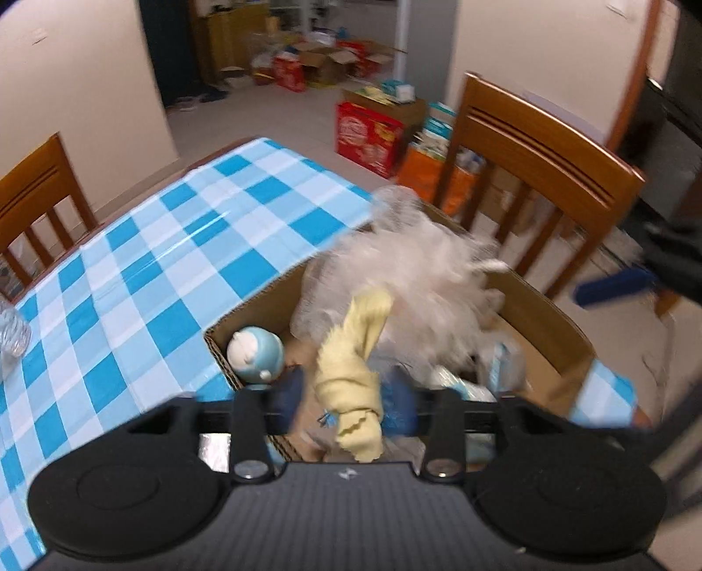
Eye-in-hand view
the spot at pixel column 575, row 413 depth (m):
0.275
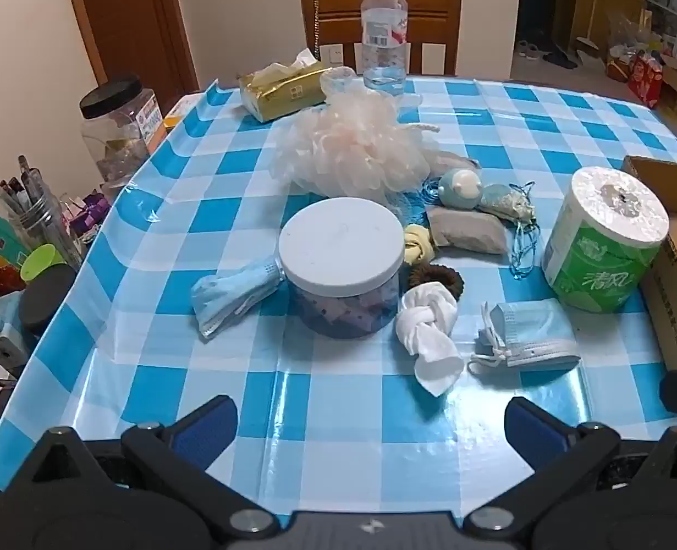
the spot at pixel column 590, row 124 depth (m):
0.566
